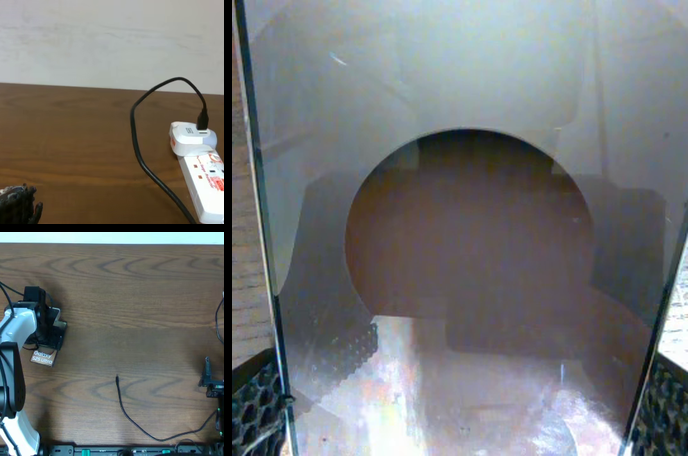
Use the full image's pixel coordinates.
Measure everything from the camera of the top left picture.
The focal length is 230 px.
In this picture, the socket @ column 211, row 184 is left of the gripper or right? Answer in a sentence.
For alignment with the socket @ column 211, row 184, the direction of travel is right.

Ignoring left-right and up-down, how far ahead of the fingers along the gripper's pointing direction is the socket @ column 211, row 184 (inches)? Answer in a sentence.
Measured along the approach axis, the fingertips are short of the socket @ column 211, row 184 by 6.6 inches.

